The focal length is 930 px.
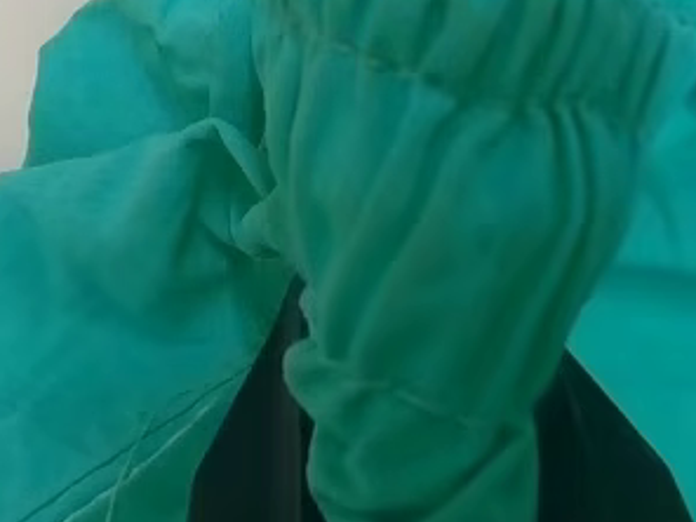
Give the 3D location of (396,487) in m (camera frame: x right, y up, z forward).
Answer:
(0.003, -0.014, 0.060)

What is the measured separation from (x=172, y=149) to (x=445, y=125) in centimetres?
6.1

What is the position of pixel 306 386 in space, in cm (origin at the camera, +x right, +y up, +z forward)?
(-0.3, -0.8, 6.3)

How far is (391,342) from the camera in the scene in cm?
6.0

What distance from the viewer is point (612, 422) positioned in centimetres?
6.7

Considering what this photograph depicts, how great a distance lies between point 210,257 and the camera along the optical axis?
0.11 metres

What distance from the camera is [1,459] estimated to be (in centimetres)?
11.8

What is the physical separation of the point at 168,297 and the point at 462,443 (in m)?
0.06

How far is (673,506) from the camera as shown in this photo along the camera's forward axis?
0.209 ft

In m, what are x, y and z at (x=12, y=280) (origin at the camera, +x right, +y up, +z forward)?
(-0.044, -0.003, 0.121)

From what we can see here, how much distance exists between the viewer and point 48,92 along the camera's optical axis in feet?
0.44

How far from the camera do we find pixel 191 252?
11.0 centimetres

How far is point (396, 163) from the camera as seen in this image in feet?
0.19

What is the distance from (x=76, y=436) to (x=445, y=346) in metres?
0.07

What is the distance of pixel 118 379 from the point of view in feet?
0.38
